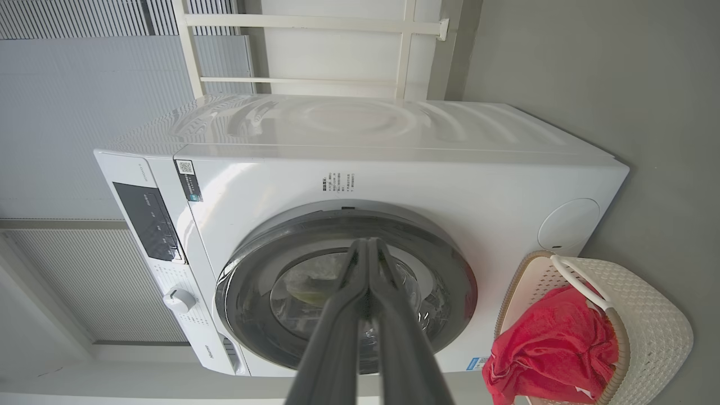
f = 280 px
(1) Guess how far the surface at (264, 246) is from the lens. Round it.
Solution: 0.37 m
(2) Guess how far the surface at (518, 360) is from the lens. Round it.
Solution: 0.43 m
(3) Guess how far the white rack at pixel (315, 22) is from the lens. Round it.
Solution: 0.84 m
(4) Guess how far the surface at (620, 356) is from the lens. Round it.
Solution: 0.28 m
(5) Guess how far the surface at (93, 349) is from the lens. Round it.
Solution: 1.62 m
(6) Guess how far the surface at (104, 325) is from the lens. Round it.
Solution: 1.56 m
